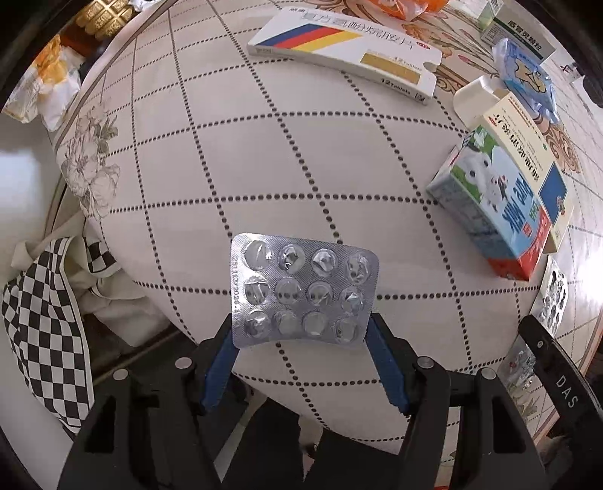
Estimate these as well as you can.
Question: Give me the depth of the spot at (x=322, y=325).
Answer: I'd say 0.098 meters.

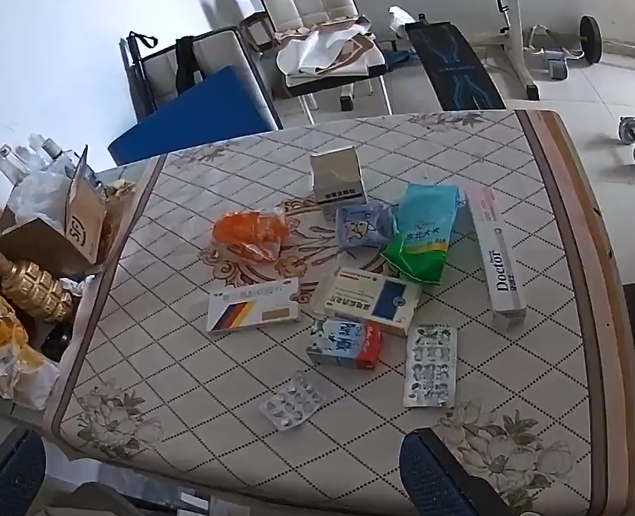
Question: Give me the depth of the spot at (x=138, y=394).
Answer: I'd say 0.577 meters.

